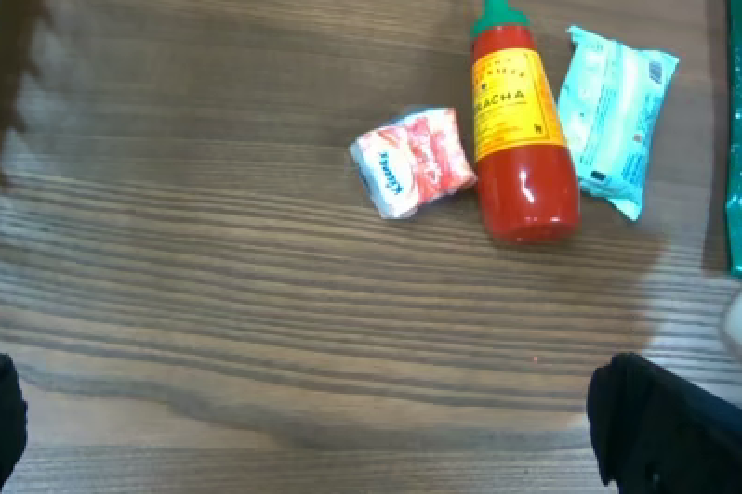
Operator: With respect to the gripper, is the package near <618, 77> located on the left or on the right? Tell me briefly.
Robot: From what I can see, right.
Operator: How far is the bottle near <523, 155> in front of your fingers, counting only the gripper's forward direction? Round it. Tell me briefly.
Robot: Roughly 26 cm.
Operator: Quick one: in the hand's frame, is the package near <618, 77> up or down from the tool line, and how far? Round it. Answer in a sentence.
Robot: You'd move 5 cm down.
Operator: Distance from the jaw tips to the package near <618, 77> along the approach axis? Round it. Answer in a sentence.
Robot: It's 33 cm.
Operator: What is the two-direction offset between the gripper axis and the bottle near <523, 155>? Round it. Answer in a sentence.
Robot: It's 13 cm right and 8 cm down.
